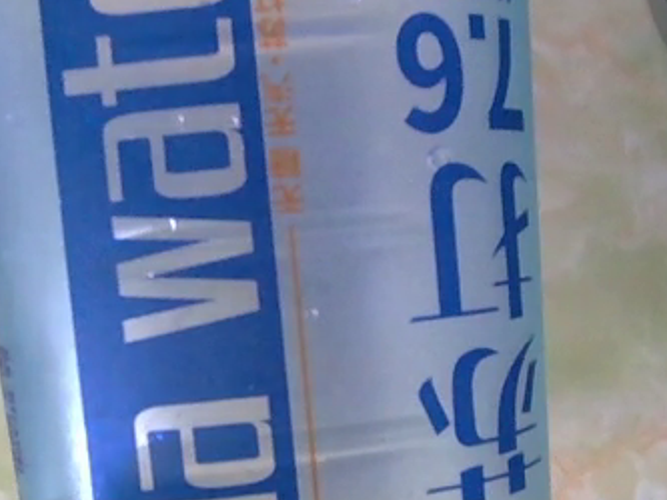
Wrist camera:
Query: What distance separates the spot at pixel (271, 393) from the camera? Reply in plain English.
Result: 6.1 centimetres or so.
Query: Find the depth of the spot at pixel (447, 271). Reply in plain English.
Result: I'd say 6.4 centimetres.
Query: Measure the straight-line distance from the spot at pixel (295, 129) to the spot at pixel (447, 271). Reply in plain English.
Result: Close to 1.7 centimetres.
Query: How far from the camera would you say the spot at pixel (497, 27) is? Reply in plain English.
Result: Around 6.8 centimetres.
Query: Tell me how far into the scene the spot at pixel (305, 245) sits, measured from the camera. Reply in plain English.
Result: Around 6.1 centimetres.
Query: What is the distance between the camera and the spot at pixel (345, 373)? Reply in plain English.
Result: The camera is 6.2 centimetres from the spot at pixel (345, 373).
